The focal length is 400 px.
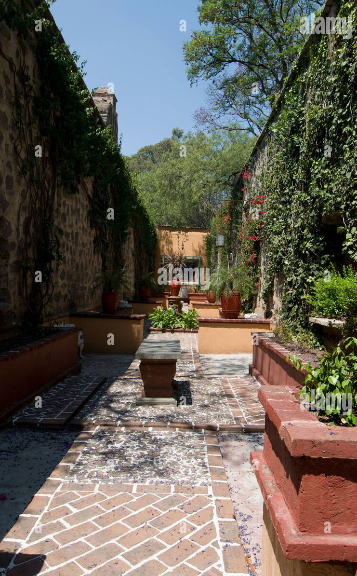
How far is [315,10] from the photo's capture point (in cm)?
1425

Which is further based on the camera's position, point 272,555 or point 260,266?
point 260,266

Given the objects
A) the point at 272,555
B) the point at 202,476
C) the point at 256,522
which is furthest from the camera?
the point at 202,476

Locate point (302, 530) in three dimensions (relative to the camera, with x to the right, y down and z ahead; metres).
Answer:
(0.43, 0.84, 1.34)

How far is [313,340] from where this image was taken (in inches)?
208

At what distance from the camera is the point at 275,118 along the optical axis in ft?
27.4

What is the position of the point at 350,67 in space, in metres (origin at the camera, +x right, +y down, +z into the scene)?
(1.78, -2.27, 4.16)

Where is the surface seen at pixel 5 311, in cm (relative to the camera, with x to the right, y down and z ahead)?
(-231, 31, 533)

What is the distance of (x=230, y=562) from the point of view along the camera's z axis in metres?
2.16

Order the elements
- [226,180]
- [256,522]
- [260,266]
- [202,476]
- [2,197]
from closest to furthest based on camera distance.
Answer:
[256,522]
[202,476]
[2,197]
[260,266]
[226,180]

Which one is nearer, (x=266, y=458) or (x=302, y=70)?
(x=266, y=458)

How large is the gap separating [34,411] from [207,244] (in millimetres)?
15539

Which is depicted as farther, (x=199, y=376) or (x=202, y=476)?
(x=199, y=376)

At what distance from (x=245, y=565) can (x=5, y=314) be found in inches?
170

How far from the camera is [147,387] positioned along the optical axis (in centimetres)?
498

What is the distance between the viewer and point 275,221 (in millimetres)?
7569

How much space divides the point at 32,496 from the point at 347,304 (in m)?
3.05

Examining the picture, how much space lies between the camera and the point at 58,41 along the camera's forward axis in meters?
6.67

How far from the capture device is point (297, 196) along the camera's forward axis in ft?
19.6

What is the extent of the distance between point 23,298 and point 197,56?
12329 millimetres

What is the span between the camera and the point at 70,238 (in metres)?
7.82

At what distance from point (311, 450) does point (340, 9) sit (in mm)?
5043

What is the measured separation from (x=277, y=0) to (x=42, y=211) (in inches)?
497
